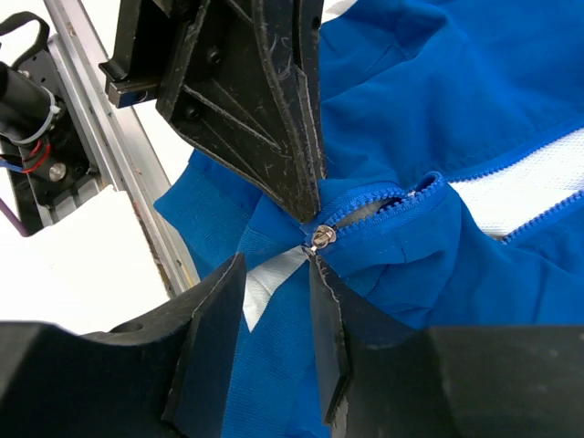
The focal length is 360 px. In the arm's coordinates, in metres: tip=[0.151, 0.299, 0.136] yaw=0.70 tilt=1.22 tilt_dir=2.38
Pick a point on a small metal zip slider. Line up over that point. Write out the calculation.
Small metal zip slider: at (319, 237)
Going straight down, the gripper lands at: (328, 296)
Error right in the image ~ 0.014 m (measured parallel to the ground, though from here the point appears left of the landing spot)
Error up in the image ~ 0.015 m
Image right, in the arm's axes = (cos(yaw), sin(yaw)) = (cos(0.70), sin(0.70)) = (0.765, 0.644)
Image up, in the arm's axes = (-sin(yaw), cos(yaw)) = (-0.644, 0.765)
Move = error right * image right + error up * image up = 0.014 * (0.765, 0.644) + 0.015 * (-0.644, 0.765) = (0.001, 0.020) m
Target = tip + move = (0.151, 0.299) + (0.001, 0.020) = (0.152, 0.319) m
Length of the move = sqrt(0.001**2 + 0.020**2) = 0.02002 m
Lined up already (within 0.02 m)? 0.02002 >= 0.02, so no
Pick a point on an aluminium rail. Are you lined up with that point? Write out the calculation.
Aluminium rail: at (118, 164)
Going straight down, the gripper lands at: (328, 296)
Error right in the image ~ -0.211 m
Error up in the image ~ 0.136 m
Image right, in the arm's axes = (cos(yaw), sin(yaw)) = (cos(0.70), sin(0.70)) = (0.765, 0.644)
Image up, in the arm's axes = (-sin(yaw), cos(yaw)) = (-0.644, 0.765)
Move = error right * image right + error up * image up = -0.211 * (0.765, 0.644) + 0.136 * (-0.644, 0.765) = (-0.249, -0.032) m
Target = tip + move = (0.151, 0.299) + (-0.249, -0.032) = (-0.098, 0.267) m
Length of the move = sqrt((-0.249)**2 + (-0.032)**2) = 0.251 m
Lined up (within 0.02 m)? 0.251 >= 0.02, so no
